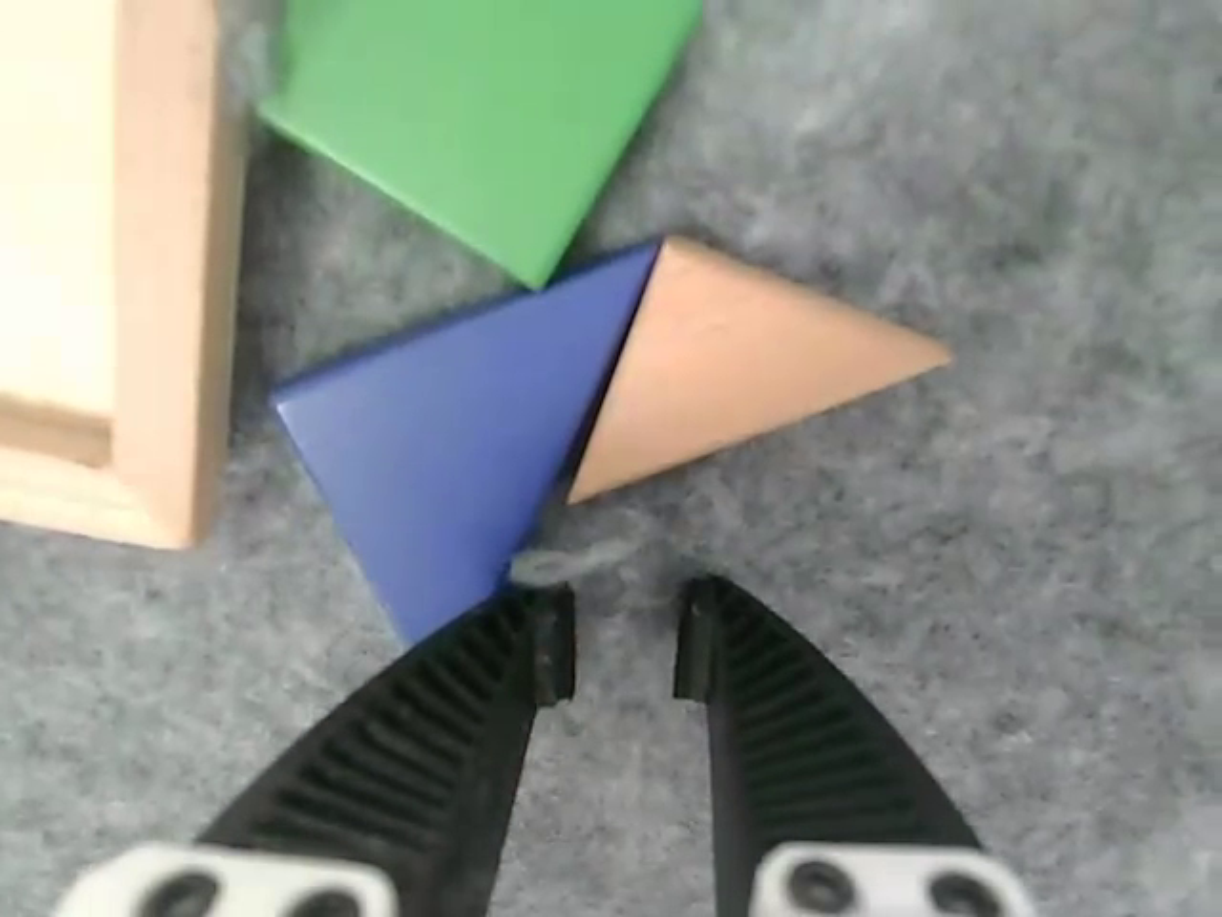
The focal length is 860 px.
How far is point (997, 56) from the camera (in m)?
0.105
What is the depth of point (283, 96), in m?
0.097
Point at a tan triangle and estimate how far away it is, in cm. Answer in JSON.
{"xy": [736, 363], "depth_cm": 11.0}
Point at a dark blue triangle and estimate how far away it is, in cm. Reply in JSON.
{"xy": [459, 430], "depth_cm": 11.3}
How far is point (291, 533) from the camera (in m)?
0.125
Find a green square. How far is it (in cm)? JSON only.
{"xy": [478, 106], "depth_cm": 9.7}
